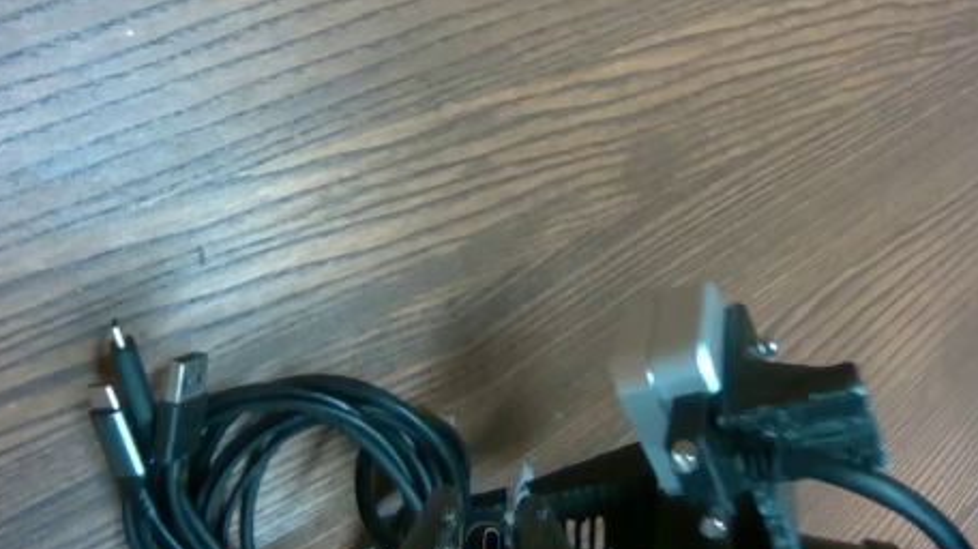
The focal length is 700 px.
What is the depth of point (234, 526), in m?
0.24
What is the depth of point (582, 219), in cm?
31.8
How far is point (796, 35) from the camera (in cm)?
39.9
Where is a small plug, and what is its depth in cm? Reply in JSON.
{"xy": [106, 417], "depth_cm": 21.1}
